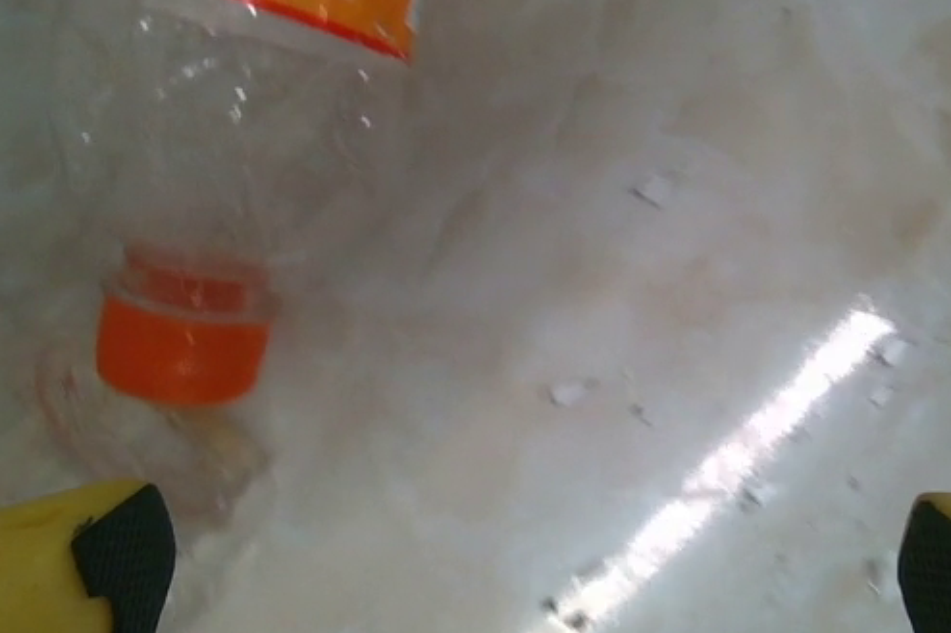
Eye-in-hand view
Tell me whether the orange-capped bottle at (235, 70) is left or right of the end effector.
Confirmed: left.
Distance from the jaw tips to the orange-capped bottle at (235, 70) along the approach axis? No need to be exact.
Close to 5 centimetres.
